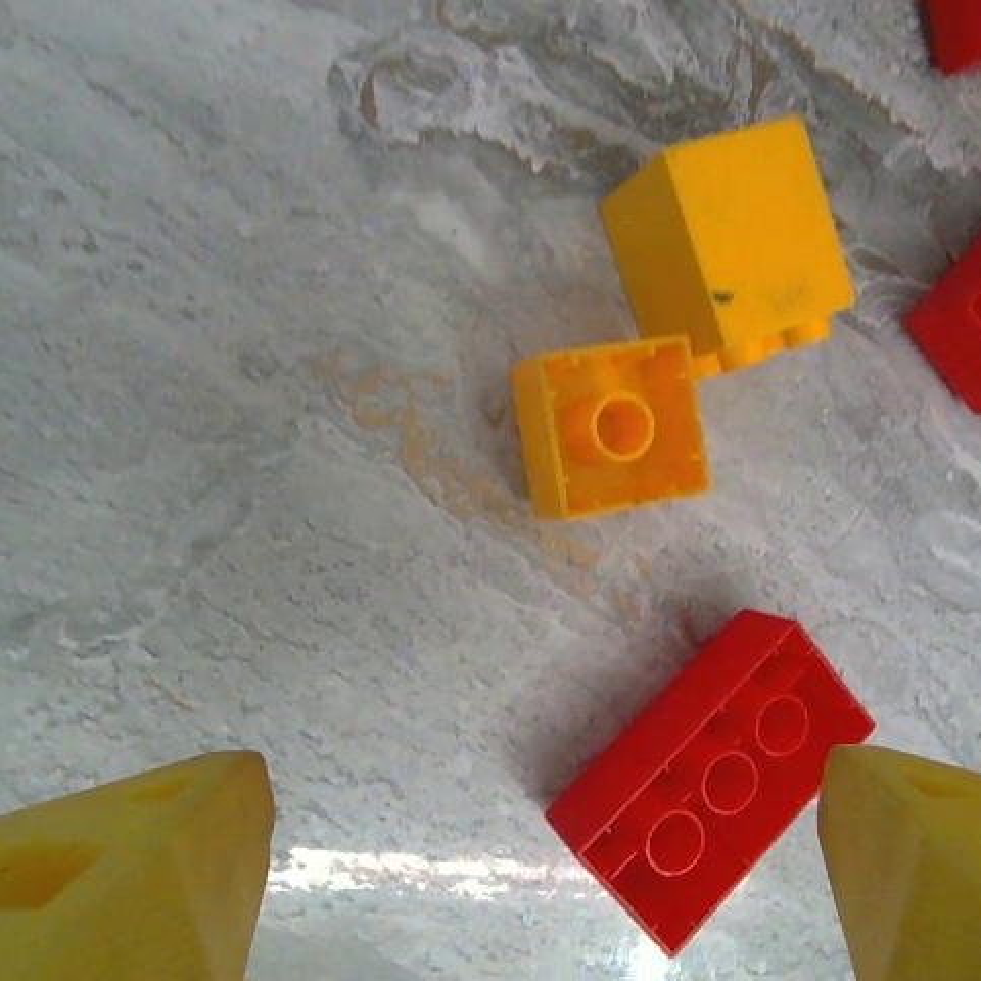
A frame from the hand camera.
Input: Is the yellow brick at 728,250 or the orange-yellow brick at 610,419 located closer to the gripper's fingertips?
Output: orange-yellow brick
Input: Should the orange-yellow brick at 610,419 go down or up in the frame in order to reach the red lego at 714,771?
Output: down
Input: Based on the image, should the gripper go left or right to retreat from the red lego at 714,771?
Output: left
